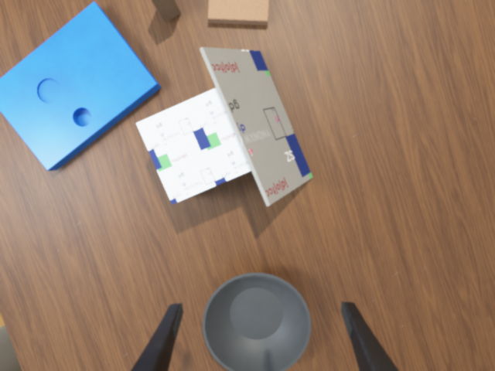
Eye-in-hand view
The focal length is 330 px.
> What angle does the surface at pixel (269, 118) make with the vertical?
37°
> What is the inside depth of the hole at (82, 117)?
1.1 cm
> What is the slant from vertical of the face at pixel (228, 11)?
90°
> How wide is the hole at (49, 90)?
2.8 cm
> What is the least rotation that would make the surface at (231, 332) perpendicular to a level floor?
56°
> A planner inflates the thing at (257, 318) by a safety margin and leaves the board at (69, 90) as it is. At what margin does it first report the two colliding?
22.2 cm
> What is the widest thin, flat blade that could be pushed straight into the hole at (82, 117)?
2.2 cm
